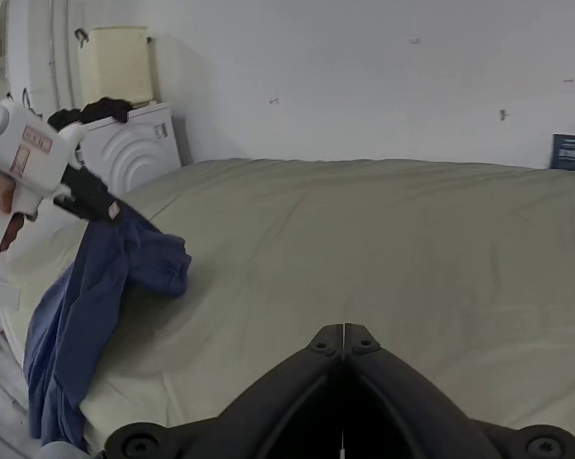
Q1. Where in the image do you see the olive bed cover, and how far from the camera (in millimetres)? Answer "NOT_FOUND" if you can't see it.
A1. x=411, y=263, 478mm

